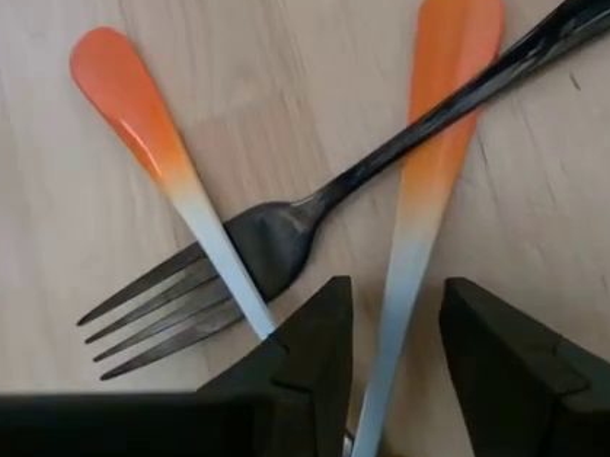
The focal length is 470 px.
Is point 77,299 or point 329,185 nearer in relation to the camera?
point 329,185

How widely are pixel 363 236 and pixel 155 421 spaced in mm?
73

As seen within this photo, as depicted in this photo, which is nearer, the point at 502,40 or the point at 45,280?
the point at 502,40

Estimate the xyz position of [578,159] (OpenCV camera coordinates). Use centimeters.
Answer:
(5.5, -1.4, 8.9)

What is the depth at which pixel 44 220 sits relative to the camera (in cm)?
13.9

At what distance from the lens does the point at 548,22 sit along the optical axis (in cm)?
9.0

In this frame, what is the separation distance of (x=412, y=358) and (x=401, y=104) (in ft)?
0.18

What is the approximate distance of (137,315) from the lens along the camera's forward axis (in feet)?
0.41

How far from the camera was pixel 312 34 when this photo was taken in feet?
0.36

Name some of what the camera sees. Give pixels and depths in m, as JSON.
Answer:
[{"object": "orange-tipped utensil", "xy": [421, 150], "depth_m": 0.099}, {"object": "dark fork", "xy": [280, 237], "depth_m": 0.110}]

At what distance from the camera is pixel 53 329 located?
136 mm

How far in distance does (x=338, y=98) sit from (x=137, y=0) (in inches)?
2.52

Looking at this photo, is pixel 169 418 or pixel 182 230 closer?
pixel 169 418

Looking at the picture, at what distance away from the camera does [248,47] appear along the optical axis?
0.12 m

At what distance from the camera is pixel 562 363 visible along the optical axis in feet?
0.20

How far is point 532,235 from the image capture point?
92 mm

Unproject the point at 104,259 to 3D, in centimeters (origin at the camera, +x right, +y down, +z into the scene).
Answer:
(-5.2, 0.8, 13.1)

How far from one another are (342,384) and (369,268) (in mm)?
31
